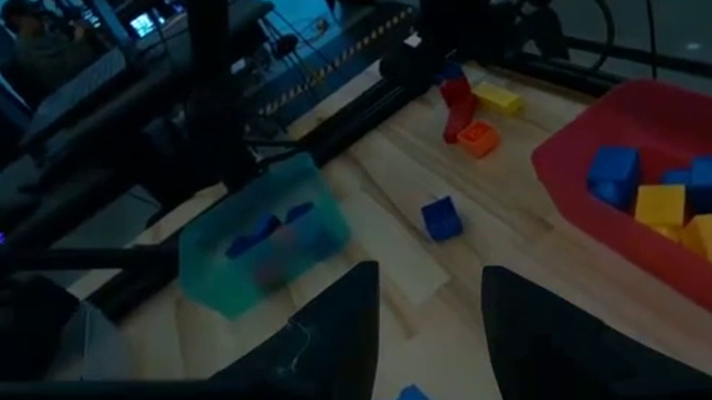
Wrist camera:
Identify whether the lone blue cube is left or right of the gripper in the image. Right
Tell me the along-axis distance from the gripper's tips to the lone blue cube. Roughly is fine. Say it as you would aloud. Three hundred twenty-eight millimetres
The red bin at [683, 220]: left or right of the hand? Right
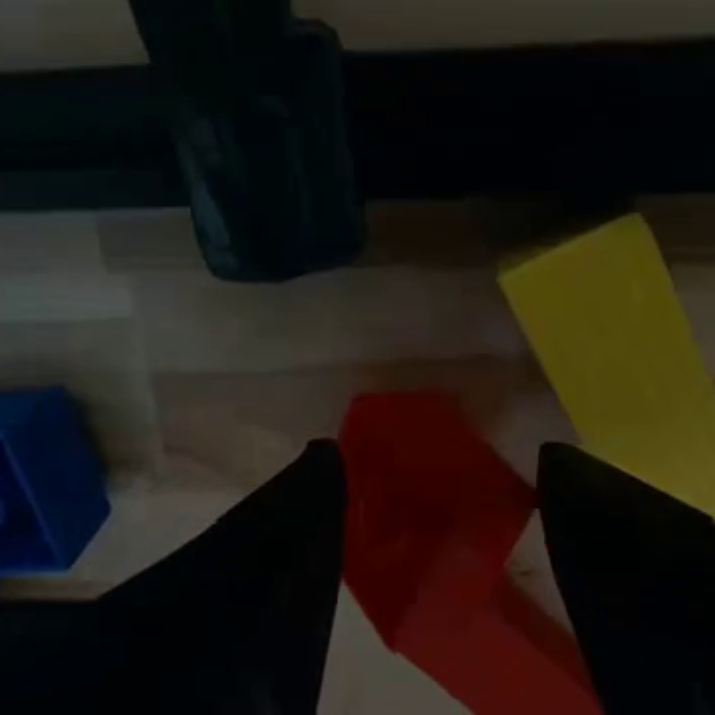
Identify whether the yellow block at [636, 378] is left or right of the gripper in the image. Right
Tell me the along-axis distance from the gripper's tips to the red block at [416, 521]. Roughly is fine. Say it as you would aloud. Nine millimetres
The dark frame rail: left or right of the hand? Right
